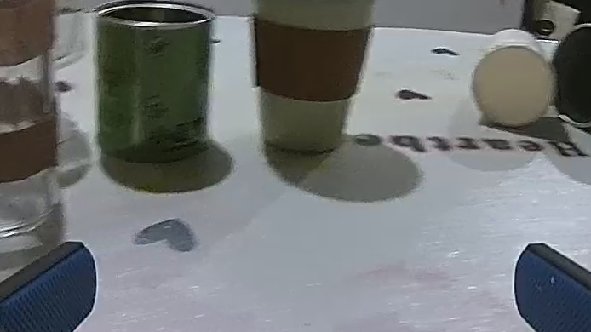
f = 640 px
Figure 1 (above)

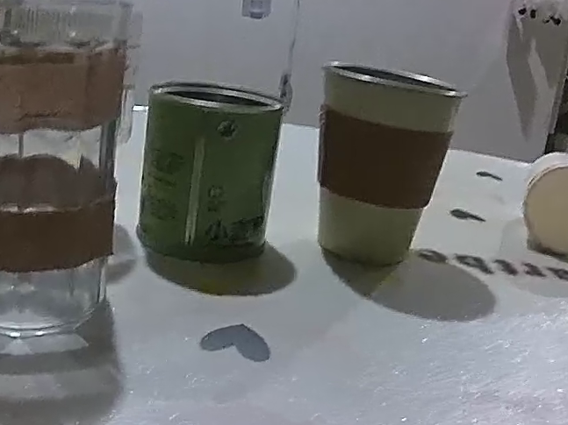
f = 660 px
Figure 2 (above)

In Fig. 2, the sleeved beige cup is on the right.
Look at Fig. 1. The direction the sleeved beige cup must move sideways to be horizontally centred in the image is left.
